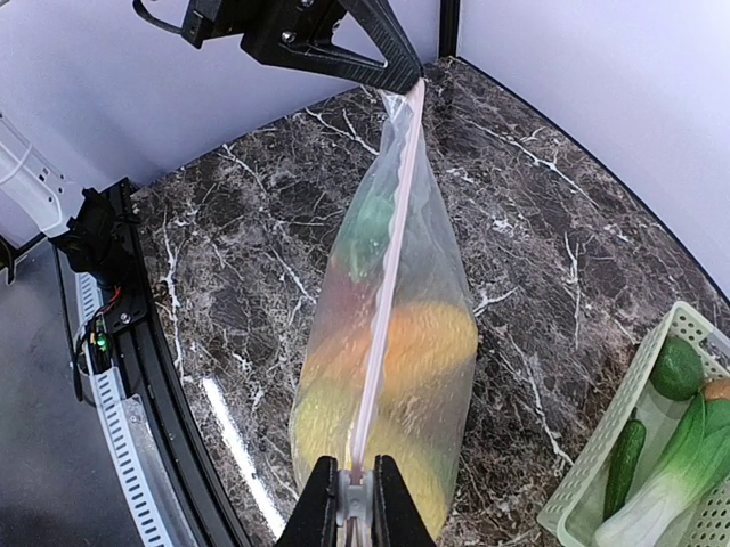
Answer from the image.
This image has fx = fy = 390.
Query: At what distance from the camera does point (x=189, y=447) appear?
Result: About 38.3 centimeters.
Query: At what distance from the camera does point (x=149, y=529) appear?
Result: About 33.4 centimeters.
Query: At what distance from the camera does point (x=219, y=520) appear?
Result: About 34.1 centimeters.
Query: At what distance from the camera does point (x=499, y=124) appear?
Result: About 60.5 centimeters.
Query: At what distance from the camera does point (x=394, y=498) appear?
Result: About 7.1 centimeters.
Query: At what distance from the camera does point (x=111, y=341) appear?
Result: About 45.7 centimeters.
